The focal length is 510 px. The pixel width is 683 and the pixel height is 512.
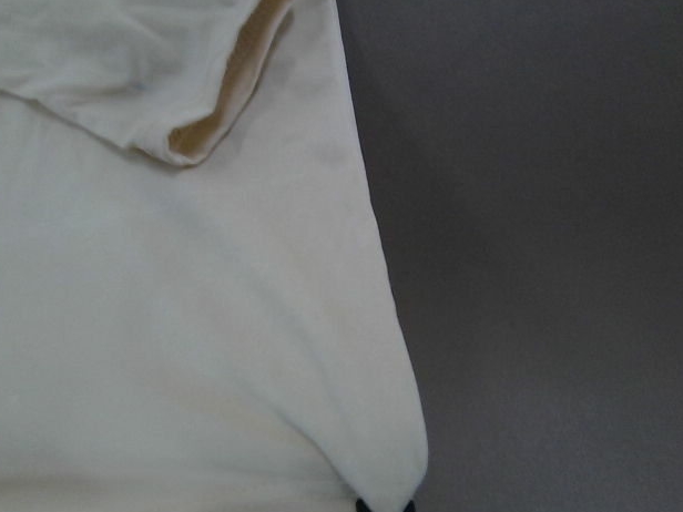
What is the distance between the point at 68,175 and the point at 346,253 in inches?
5.39

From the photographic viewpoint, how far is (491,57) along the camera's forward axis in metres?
0.211

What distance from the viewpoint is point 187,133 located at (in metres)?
0.227

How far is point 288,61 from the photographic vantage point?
0.220 meters

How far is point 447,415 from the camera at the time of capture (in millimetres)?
234

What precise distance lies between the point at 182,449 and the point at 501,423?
5.51 inches

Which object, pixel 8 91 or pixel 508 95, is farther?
pixel 8 91

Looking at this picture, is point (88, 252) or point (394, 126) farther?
point (88, 252)

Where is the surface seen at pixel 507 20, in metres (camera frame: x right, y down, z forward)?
(0.068, -0.096, 0.208)

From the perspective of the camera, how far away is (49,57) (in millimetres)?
229

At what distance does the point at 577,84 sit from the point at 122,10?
0.643 ft

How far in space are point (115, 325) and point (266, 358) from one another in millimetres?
78

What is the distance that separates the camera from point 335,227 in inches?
8.93

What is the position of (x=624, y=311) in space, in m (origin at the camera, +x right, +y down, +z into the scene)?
(0.120, 0.024, 0.217)

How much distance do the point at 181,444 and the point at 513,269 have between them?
0.528 feet

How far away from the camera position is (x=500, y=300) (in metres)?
0.224

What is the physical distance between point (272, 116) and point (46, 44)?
10.7 centimetres

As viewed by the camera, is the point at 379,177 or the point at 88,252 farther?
the point at 88,252

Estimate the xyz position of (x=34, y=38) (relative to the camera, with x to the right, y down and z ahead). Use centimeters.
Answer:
(-13.8, -9.8, 22.8)

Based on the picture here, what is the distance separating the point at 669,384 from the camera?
0.217m

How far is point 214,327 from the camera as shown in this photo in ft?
0.776
